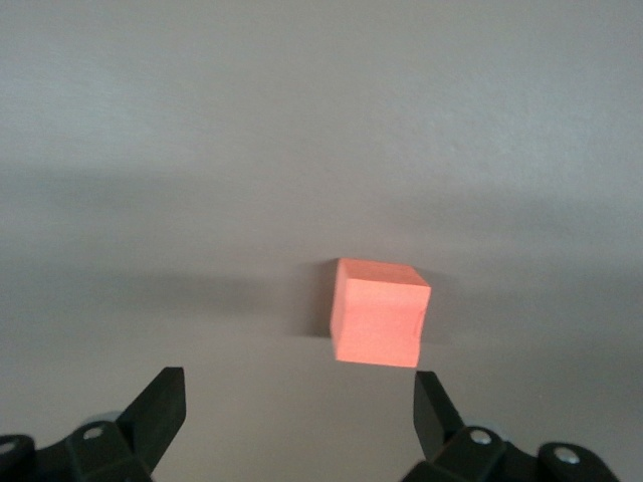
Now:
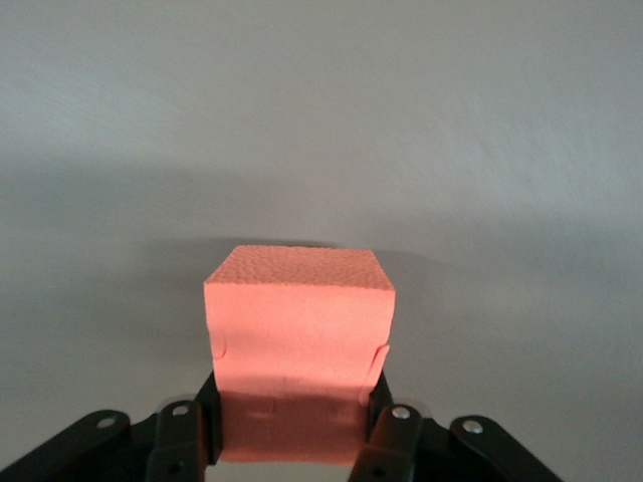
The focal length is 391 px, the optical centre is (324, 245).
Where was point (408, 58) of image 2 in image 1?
[404, 93]
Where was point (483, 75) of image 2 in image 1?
[453, 101]
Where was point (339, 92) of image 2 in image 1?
[361, 117]
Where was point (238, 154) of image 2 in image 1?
[297, 161]
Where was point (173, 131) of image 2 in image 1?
[254, 149]
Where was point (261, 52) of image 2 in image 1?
[310, 95]
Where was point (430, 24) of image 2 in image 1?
[417, 70]
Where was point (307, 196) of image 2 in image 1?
[344, 186]
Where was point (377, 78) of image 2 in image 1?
[385, 107]
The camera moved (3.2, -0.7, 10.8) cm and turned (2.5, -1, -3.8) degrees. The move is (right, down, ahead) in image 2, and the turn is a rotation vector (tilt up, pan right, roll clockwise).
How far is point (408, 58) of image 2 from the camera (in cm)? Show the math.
Same point in image 1: (404, 93)
Lens distortion: small
Without the rotation = (404, 93) rotated by (-2.5, 1, 3.8) degrees = (419, 118)
Disparity in y = 118 - 58 = 60 px
Pixels from centre = 118 - 245 = -127 px
Depth = (focal length * move down - pixels from centre * move ahead) / disparity = (391 * (-0.7) - (-127) * 10.8) / 60 = (-273.7 - (-1371.6)) / 60 = 1097.9 / 60 = 18.3 cm
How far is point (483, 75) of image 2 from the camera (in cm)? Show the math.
Same point in image 1: (453, 101)
Lens distortion: small
Without the rotation = (453, 101) rotated by (-2.5, 1, 3.8) degrees = (467, 128)
Disparity in y = 128 - 75 = 53 px
Pixels from centre = 128 - 245 = -117 px
Depth = (focal length * move down - pixels from centre * move ahead) / disparity = (391 * (-0.7) - (-117) * 10.8) / 53 = (-273.7 - (-1263.6)) / 53 = 989.9 / 53 = 18.7 cm
